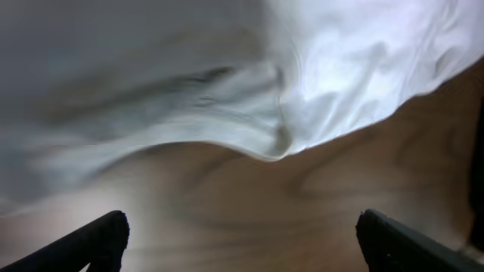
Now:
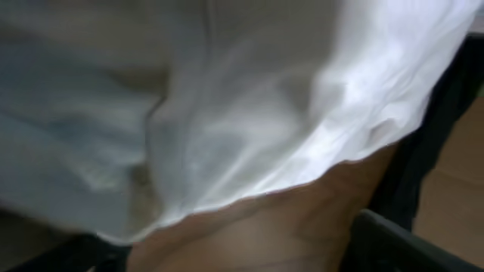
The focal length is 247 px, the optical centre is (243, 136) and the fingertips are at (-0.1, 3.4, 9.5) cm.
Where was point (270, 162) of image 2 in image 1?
[348, 107]
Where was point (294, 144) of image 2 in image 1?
[360, 91]
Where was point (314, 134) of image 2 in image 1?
[373, 81]
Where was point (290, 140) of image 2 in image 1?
[354, 91]
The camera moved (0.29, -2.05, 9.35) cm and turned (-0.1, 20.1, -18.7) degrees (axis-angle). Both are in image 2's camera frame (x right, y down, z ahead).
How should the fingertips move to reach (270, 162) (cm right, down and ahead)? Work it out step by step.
Match in image 1: (348, 107)
Lens distortion: small
With the camera's turn undone = (348, 107) rotated by (0.1, -20.1, 18.7) degrees = (260, 128)
Parallax in y = 128 - 162 = -34 px
Pixels from centre = 128 - 136 = -8 px
Depth = (focal length × move down - pixels from centre × move ahead) / parallax = (247 × (-2.05) - (-8) × 9.35) / (-34) = (-506.35 - (-74.8)) / (-34) = -431.55 / (-34) = 12.7 cm
Right of the camera = (x - centre x) × depth / focal length = (270 - 243) × 12.7 / 247 = 1.4 cm
Down from the camera = (y - centre y) × depth / focal length = (162 - 136) × 12.7 / 247 = 1.3 cm
Offset = (right, down, depth) - fingertips = (1.4, 1.3, 12.7) - (-0.1, 3.4, 9.5) = (1.5, -2.1, 3.2) cm
Would the fingertips close on that exact spot? no
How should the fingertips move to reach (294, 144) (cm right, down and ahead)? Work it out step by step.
Match in image 1: (360, 91)
Lens distortion: small
With the camera's turn undone = (360, 91) rotated by (0.1, -20.1, 18.7) degrees = (274, 118)
Parallax in y = 118 - 144 = -26 px
Pixels from centre = 118 - 136 = -18 px
Depth = (focal length × move down - pixels from centre × move ahead) / parallax = (247 × (-2.05) - (-18) × 9.35) / (-26) = (-506.35 - (-168.3)) / (-26) = -338.05 / (-26) = 13.0 cm
Right of the camera = (x - centre x) × depth / focal length = (294 - 243) × 13.0 / 247 = 2.7 cm
Down from the camera = (y - centre y) × depth / focal length = (144 - 136) × 13.0 / 247 = 0.4 cm
Offset = (right, down, depth) - fingertips = (2.7, 0.4, 13.0) - (-0.1, 3.4, 9.5) = (2.8, -3.0, 3.5) cm
Would the fingertips close on that exact spot? no
